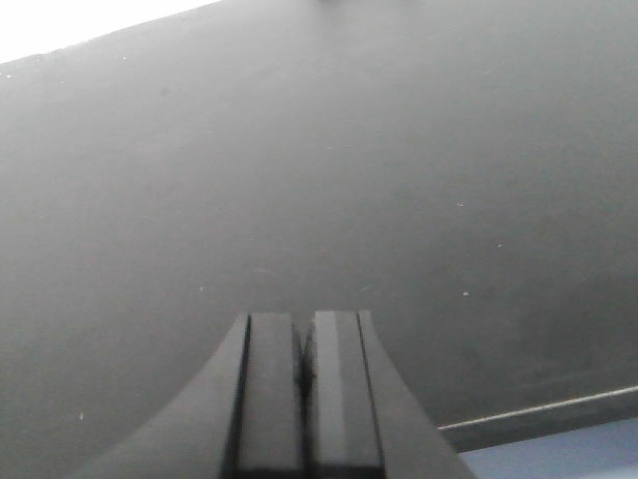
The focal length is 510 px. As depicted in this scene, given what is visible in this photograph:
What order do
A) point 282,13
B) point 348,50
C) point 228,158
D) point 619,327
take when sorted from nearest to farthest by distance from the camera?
1. point 619,327
2. point 228,158
3. point 348,50
4. point 282,13

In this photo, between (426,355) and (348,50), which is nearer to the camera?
(426,355)

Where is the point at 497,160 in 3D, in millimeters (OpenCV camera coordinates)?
(119, -52, 343)

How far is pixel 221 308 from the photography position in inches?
11.90

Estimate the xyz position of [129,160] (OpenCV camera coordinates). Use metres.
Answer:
(-0.174, -0.072, 0.462)

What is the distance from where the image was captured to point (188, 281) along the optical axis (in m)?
0.325

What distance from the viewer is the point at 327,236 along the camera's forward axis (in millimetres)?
327

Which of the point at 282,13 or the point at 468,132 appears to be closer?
the point at 468,132

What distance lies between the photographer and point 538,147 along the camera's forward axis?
343 mm

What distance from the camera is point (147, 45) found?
68.7 cm

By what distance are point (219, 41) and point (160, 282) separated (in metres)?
0.412

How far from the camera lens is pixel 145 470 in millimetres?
66

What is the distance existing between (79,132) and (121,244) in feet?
0.749

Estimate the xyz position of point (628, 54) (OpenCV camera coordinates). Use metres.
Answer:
(0.242, -0.145, 0.403)

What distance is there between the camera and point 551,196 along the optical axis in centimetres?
30.9

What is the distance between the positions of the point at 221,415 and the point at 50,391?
10.02 inches

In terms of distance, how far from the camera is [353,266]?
0.995 ft

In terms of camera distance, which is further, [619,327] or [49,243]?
[49,243]

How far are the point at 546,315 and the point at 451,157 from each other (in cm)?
13.9

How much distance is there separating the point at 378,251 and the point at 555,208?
0.342 ft

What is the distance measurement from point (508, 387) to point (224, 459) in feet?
0.637

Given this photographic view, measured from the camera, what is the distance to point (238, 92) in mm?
514

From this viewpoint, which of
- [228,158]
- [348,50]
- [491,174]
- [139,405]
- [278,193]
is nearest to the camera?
[139,405]
